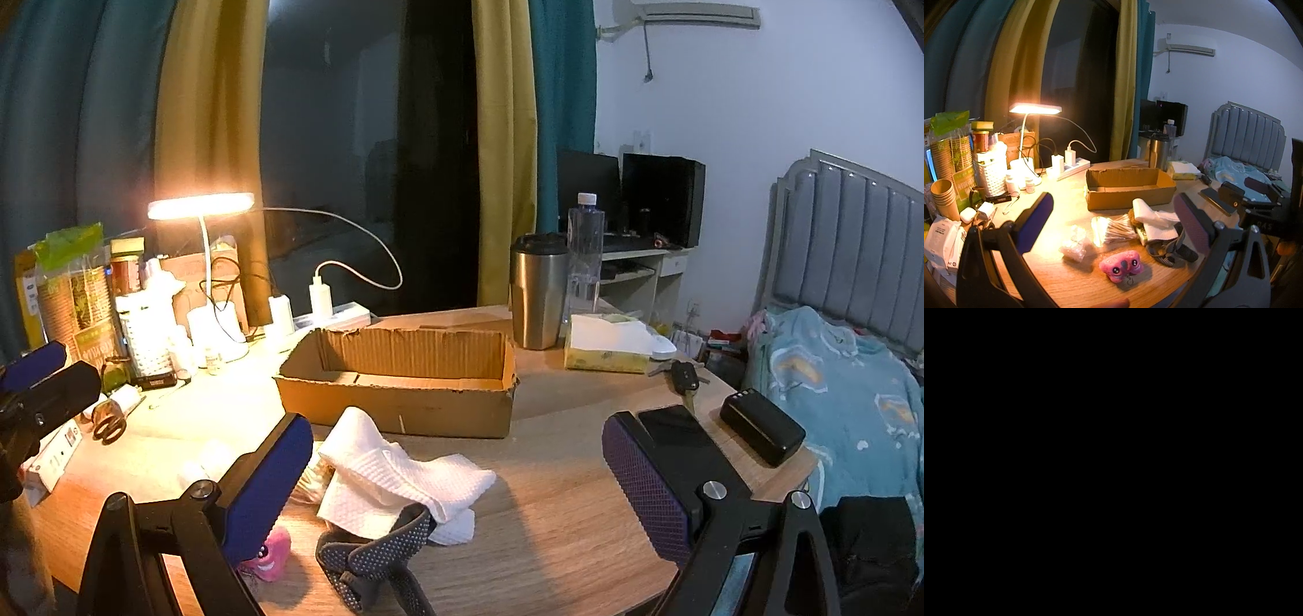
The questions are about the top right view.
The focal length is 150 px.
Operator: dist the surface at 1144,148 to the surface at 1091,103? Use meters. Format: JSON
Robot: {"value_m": 0.68}
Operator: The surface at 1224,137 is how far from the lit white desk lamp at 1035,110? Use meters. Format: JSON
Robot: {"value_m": 2.29}
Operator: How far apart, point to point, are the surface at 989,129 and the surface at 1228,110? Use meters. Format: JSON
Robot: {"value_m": 2.46}
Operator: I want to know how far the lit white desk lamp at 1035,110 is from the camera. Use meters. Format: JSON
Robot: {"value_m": 0.32}
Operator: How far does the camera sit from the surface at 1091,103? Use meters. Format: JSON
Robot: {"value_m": 1.13}
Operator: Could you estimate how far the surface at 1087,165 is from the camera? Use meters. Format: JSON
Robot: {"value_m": 0.62}
